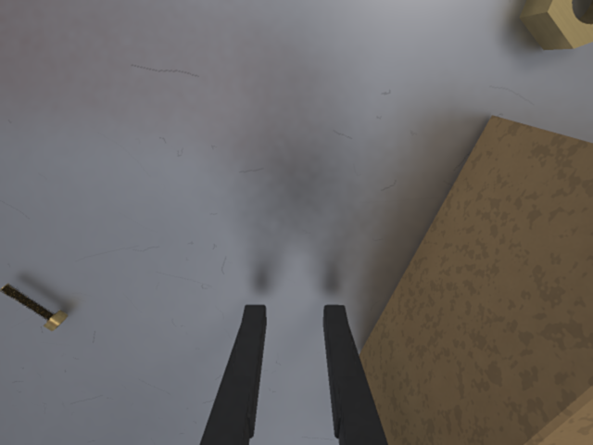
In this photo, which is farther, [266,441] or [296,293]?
[266,441]

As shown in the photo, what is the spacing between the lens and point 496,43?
7.9 centimetres

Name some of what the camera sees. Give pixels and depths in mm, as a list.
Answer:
- bolt [36, 307]: 118 mm

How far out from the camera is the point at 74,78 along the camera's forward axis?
0.277 ft

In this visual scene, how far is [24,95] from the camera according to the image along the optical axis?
3.42 inches

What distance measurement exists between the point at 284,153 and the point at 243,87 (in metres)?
0.021

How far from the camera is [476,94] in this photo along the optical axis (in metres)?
0.084

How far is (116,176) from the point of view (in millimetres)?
98

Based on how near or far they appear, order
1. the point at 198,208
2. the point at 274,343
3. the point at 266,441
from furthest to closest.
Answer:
1. the point at 266,441
2. the point at 274,343
3. the point at 198,208

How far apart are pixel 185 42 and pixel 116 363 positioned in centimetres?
13.7

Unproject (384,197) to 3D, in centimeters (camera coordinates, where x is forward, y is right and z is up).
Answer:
(9.9, 2.9, 0.8)

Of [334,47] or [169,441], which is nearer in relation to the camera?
[334,47]

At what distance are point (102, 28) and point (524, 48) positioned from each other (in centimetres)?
10.9

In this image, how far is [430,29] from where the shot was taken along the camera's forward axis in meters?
0.078

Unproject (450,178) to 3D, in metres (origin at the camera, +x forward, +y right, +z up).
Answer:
(0.096, 0.048, 0.014)

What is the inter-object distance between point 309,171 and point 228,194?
2.7 cm

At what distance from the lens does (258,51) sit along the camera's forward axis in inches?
3.18

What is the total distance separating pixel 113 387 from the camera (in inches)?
5.79
